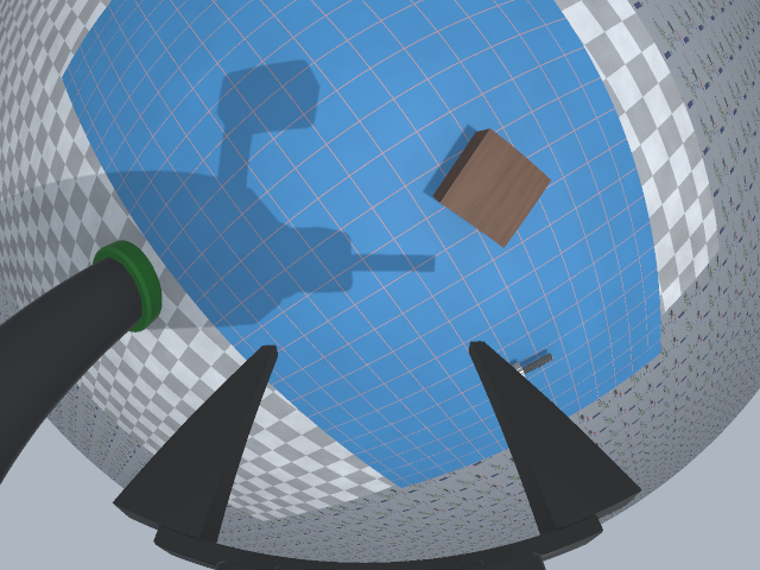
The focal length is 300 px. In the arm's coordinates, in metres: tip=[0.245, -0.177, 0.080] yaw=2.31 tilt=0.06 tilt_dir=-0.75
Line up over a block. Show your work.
Block: pixel (492, 187)
Going straight down, the gripper lands at: (379, 268)
Error right in the image: about 0.066 m
Error up in the image: about 0.063 m
Image right, in the arm's axes = (cos(yaw), sin(yaw)) = (cos(2.31), sin(2.31)) = (-0.674, 0.739)
Image up, in the arm's axes = (-sin(yaw), cos(yaw)) = (-0.739, -0.674)
Move = error right * image right + error up * image up = 0.066 * (-0.674, 0.739) + 0.063 * (-0.739, -0.674) = (-0.091, 0.006) m
Goal = tip + move = (0.245, -0.177) + (-0.091, 0.006) = (0.154, -0.171) m
Length of the move = sqrt((-0.091)^2 + 0.006^2) = 0.091 m
Lined up to begin with (within 0.02 m)? 0.091 >= 0.02, so no
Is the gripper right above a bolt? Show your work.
Bolt: pixel (533, 365)
Going straight down, the gripper lands at: (379, 268)
Error right in the image: about 0.134 m
Error up in the image: about -0.084 m
Image right, in the arm's axes = (cos(yaw), sin(yaw)) = (cos(2.31), sin(2.31)) = (-0.674, 0.739)
Image up, in the arm's axes = (-sin(yaw), cos(yaw)) = (-0.739, -0.674)
Move = error right * image right + error up * image up = 0.134 * (-0.674, 0.739) + (-0.084) * (-0.739, -0.674) = (-0.028, 0.156) m
Goal = tip + move = (0.245, -0.177) + (-0.028, 0.156) = (0.217, -0.021) m
Length of the move = sqrt((-0.028)^2 + 0.156^2) = 0.158 m
Lined up (within 0.02 m)? 0.158 >= 0.02, so no
